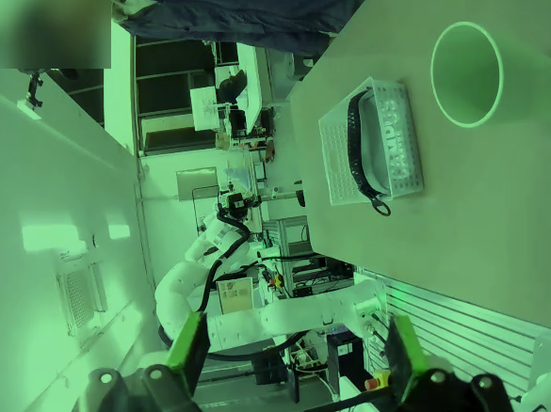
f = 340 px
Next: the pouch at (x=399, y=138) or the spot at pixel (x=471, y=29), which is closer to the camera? the spot at pixel (x=471, y=29)
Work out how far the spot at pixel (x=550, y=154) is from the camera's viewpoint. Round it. ~12 inches
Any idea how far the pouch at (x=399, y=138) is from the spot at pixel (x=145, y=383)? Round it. ~23 inches
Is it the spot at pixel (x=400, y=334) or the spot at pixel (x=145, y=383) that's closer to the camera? the spot at pixel (x=145, y=383)
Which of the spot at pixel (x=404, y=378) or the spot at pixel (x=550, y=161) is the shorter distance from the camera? the spot at pixel (x=404, y=378)
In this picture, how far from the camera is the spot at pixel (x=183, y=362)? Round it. ~4 inches
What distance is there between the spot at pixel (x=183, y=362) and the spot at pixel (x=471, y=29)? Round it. ~11 inches
